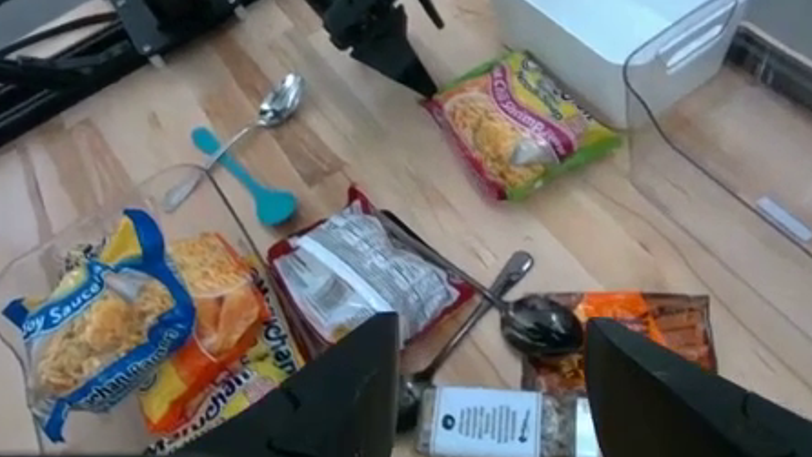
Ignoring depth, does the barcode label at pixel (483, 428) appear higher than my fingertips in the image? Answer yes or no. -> No
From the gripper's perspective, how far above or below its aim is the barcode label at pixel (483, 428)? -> Down by 6.7in
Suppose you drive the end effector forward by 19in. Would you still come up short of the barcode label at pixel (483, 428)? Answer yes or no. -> No
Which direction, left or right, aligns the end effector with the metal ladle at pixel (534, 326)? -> Right
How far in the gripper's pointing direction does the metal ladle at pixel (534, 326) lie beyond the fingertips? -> 10.0in
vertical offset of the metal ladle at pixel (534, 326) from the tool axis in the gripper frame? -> Down by 5.4in
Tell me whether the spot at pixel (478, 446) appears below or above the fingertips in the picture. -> Below
